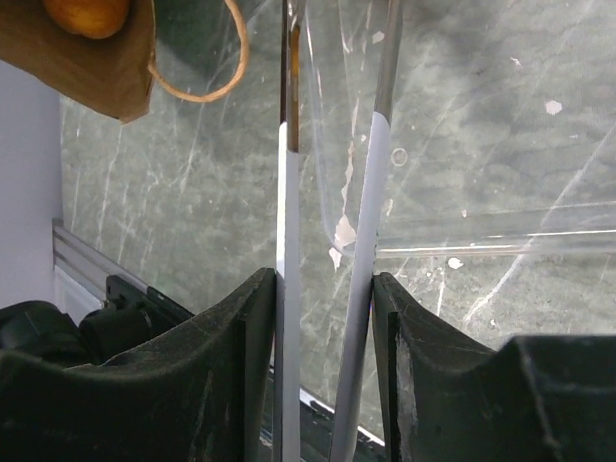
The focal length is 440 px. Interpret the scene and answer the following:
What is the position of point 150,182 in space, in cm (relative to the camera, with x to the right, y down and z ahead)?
(-16.4, -5.1, 46.8)

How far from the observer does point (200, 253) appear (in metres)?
0.418

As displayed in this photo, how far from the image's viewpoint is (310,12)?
291 millimetres

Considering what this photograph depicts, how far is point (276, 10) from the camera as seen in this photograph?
0.313 m

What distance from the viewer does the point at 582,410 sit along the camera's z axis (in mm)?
29

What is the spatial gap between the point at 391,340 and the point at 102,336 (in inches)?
16.08

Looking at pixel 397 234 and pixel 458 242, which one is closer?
pixel 458 242

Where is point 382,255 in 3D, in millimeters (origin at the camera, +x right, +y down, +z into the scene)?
(48, 16, 275)

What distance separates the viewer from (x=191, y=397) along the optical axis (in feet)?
0.219

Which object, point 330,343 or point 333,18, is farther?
point 330,343

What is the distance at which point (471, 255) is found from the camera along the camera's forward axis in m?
0.233

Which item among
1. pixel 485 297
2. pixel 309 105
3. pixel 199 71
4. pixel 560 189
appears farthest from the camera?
pixel 199 71

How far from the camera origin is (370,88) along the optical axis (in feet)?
0.873

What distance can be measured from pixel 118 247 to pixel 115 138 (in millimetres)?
128

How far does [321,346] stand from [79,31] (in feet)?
0.889

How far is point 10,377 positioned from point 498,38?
237mm

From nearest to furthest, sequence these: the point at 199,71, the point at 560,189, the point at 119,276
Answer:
1. the point at 560,189
2. the point at 199,71
3. the point at 119,276

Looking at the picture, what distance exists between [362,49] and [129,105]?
0.175m

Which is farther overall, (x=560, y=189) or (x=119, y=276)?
(x=119, y=276)

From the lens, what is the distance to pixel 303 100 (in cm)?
30.6

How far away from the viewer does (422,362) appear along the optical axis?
6.6 centimetres

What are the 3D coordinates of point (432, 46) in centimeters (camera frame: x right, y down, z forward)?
(6.9, -10.3, 23.5)

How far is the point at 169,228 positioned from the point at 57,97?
330 mm
